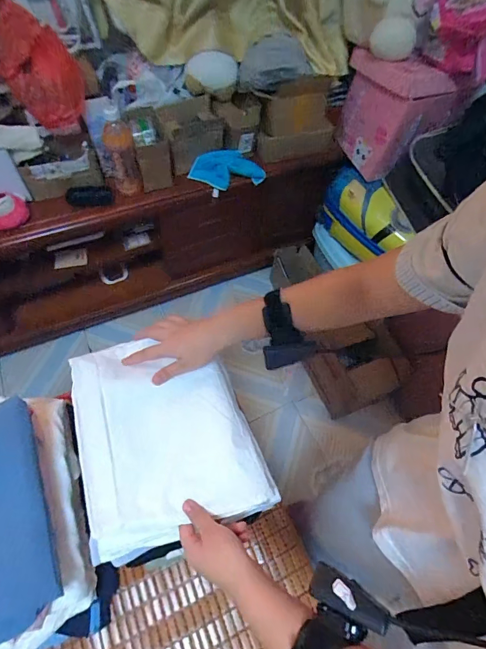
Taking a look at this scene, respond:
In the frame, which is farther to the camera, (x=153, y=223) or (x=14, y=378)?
(x=14, y=378)

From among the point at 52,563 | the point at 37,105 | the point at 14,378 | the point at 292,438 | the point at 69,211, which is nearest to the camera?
the point at 52,563

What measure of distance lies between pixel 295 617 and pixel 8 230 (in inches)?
37.94

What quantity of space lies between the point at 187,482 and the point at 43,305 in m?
1.04

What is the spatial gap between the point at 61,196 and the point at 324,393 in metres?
1.01

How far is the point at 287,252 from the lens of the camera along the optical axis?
4.698 feet

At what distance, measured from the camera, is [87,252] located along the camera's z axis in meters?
1.12

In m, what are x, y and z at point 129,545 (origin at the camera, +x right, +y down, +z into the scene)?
(-0.145, 0.280, 0.469)

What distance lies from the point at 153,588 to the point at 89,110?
3.365 feet

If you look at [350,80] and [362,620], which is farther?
[350,80]

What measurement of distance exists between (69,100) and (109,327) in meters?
0.81

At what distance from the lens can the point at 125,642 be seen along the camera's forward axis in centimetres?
58.3

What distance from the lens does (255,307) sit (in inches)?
19.48

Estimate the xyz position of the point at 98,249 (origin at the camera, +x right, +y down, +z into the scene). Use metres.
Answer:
(-0.455, -0.238, 1.125)

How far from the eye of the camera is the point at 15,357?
1.34m

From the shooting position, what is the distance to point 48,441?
58.0 cm

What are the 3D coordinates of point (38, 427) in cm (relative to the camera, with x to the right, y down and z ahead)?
(-33.5, 16.7, 59.1)

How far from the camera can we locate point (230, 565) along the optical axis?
1.270 feet

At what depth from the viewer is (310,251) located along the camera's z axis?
1453mm

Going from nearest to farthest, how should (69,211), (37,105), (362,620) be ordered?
1. (362,620)
2. (37,105)
3. (69,211)

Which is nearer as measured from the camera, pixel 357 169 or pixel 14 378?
pixel 357 169

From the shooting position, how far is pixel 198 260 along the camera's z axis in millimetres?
1331

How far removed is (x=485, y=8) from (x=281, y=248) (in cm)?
83.4
